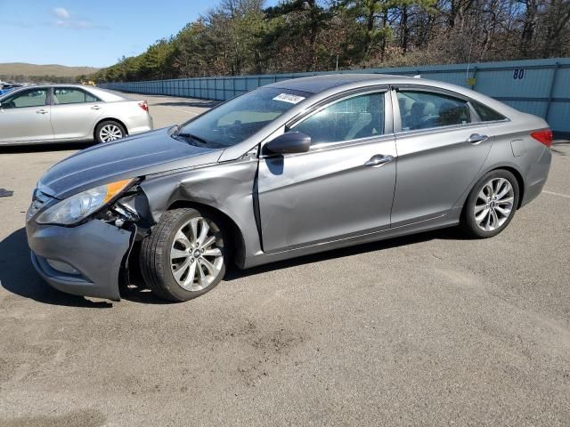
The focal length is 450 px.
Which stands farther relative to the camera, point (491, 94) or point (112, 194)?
point (491, 94)

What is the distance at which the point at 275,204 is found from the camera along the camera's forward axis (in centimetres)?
340

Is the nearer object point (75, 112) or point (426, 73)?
point (75, 112)

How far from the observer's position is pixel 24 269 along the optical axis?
3.89 m

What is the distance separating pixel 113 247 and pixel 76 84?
8545mm

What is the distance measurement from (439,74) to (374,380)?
1767 cm

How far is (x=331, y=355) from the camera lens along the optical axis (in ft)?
8.93

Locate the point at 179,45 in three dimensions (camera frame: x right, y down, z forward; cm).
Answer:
(-1746, -2777, 7475)

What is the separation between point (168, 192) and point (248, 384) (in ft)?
4.56

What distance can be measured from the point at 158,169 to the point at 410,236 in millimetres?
2718

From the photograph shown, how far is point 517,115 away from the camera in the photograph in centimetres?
463

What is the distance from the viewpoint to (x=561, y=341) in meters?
2.86

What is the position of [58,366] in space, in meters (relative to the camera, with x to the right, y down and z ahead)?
(-1.33, 0.90, 2.65)

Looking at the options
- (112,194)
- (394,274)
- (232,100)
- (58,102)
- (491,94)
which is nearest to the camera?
(112,194)

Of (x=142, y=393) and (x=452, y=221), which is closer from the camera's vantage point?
(x=142, y=393)

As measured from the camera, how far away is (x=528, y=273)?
383cm

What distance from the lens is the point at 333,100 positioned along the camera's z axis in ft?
12.2

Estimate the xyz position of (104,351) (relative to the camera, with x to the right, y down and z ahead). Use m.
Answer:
(-1.11, 0.85, 2.78)

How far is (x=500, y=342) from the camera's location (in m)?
2.85

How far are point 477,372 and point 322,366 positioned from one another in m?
0.88

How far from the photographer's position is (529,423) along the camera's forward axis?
2.19 meters

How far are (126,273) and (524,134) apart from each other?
3963mm

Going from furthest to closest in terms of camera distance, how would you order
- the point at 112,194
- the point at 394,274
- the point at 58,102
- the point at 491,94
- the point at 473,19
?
the point at 473,19 > the point at 491,94 > the point at 58,102 > the point at 394,274 > the point at 112,194
